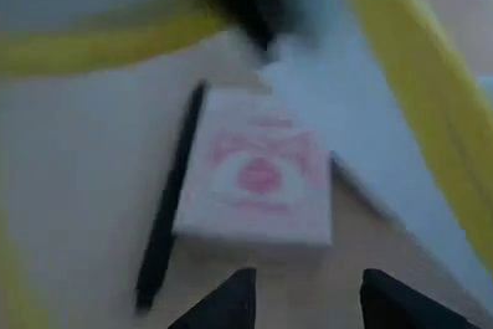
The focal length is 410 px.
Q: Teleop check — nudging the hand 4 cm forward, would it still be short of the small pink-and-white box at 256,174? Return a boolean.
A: True
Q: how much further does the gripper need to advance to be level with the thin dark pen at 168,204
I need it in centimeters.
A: 9.9
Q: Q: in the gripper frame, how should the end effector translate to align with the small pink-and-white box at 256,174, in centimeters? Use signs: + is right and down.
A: [-1.7, -0.2]
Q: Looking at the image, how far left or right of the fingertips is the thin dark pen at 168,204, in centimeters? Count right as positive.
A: -6.1
